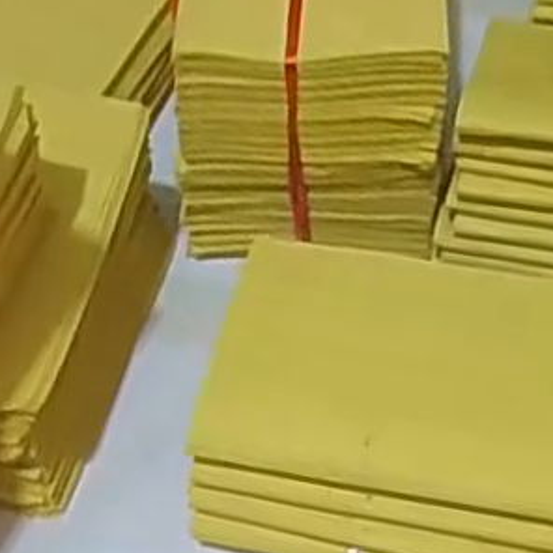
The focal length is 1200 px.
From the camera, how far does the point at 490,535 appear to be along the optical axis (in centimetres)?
46.0

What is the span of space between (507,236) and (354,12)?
0.127 metres

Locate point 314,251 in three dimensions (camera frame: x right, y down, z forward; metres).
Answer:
(0.016, -0.011, 0.513)

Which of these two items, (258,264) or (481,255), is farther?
(481,255)

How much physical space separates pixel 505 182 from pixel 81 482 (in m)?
0.234

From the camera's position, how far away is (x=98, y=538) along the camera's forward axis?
0.516 metres

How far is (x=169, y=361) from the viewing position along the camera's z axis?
0.577 metres

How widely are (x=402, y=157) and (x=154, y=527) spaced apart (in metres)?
0.196

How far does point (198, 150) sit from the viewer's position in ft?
1.795

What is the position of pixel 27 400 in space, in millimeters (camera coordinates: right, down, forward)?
(-99, 49, 480)

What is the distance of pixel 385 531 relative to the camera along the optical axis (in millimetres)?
479

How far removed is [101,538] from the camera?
20.36 inches

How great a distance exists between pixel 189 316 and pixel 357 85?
150mm

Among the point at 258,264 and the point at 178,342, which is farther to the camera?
the point at 178,342

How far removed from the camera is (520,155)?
1.777 ft

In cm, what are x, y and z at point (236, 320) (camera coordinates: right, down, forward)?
(-1.6, 1.8, 49.6)

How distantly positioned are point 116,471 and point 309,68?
19.7cm

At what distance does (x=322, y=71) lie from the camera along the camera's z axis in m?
0.512

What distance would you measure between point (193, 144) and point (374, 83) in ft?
0.291

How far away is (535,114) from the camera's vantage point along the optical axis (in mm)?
537
